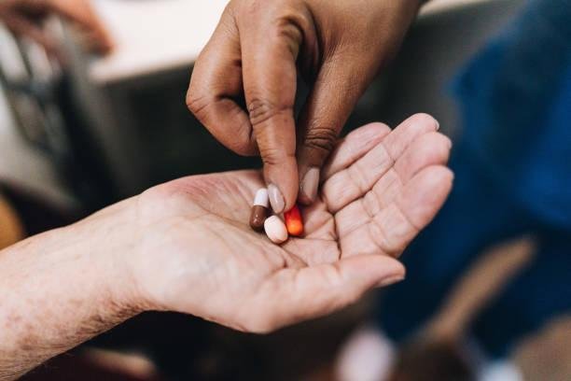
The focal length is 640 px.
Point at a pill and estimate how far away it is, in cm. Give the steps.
Position in the image: (259, 210)
Edges: (256, 231), (263, 188)
Apparent size = sqrt((263 - 256)^2 + (231 - 188)^2) = 44 px
Actual size ≈ 1.9 cm
Depth = focal length * actual size / apparent size = 640 * 1.9 / 44 = 27.6 cm
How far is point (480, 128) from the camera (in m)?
0.349
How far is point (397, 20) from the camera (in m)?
0.292
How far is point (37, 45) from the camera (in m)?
0.371
